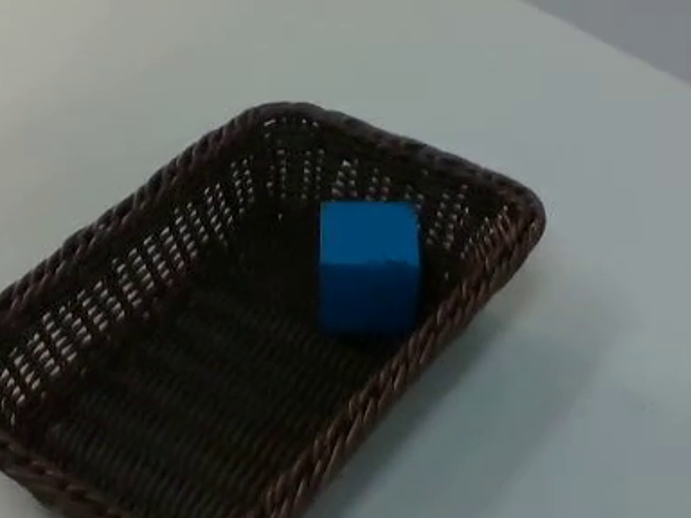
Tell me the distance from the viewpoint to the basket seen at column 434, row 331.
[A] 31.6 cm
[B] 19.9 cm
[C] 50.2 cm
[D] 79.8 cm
C

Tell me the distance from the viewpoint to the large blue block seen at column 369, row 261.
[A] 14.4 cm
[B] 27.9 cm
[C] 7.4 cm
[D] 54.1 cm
D

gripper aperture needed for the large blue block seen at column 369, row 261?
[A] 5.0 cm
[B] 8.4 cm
A

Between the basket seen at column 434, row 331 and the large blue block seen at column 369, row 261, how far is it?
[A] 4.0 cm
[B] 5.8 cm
B

